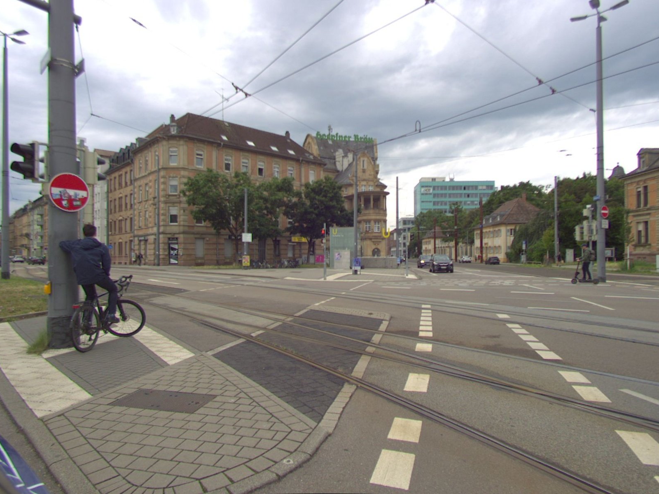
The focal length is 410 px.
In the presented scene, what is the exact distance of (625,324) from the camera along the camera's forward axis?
8.69 metres

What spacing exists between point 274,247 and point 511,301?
39.9m

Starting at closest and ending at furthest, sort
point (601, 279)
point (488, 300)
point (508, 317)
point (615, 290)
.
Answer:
point (508, 317), point (488, 300), point (615, 290), point (601, 279)

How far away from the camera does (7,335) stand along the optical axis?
24.0 ft

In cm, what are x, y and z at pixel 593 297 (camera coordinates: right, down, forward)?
(853, 159, 1332)

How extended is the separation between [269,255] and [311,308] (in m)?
47.9

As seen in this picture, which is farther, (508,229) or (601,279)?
(508,229)

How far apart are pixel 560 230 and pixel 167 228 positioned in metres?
55.7

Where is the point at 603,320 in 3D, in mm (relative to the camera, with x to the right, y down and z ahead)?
(6052, 1583, 9103)

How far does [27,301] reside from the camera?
11.8 m

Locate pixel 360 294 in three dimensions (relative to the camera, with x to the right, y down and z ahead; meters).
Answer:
(1.17, 1.74, 15.47)

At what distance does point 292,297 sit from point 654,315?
1011 centimetres

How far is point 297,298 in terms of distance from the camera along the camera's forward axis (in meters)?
14.1

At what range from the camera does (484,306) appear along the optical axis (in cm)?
1171

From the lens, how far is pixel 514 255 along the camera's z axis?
72819 mm

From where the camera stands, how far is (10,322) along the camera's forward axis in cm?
888

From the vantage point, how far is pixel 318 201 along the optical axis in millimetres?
50749

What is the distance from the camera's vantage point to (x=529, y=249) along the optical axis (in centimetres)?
6724

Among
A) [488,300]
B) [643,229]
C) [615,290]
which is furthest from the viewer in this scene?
[643,229]

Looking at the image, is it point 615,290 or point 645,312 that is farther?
point 615,290

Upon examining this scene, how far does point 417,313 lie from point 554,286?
999 centimetres

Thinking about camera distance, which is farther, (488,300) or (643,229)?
(643,229)

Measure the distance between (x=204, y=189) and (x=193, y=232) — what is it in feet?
35.2
